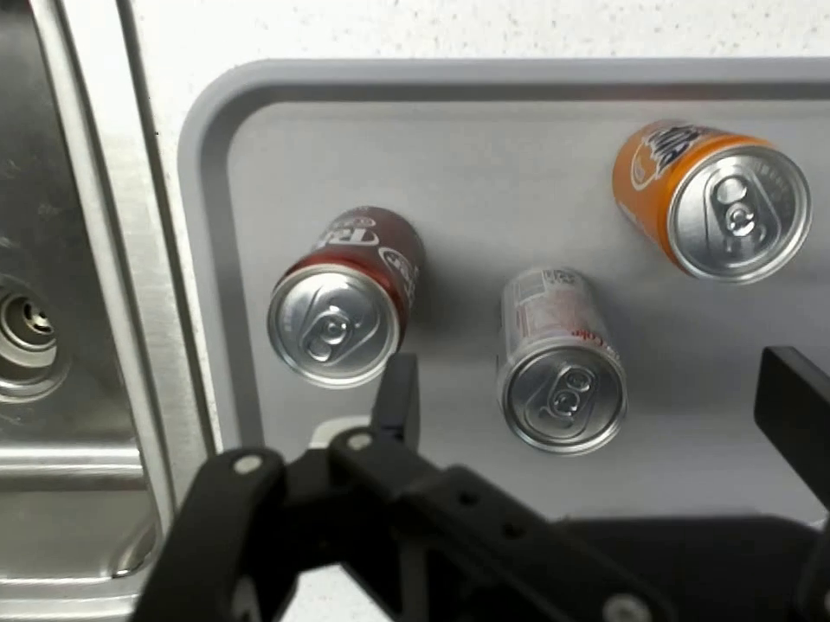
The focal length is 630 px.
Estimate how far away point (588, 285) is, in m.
0.35
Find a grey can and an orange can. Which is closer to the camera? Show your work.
Grey can: pixel (562, 375), depth: about 26.6 cm
Orange can: pixel (711, 191), depth: about 23.5 cm
Comparison: 23.5 < 26.6
Closer: orange can
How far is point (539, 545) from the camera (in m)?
0.08
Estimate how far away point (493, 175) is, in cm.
33.6
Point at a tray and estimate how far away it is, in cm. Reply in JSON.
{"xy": [469, 144], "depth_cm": 33.1}
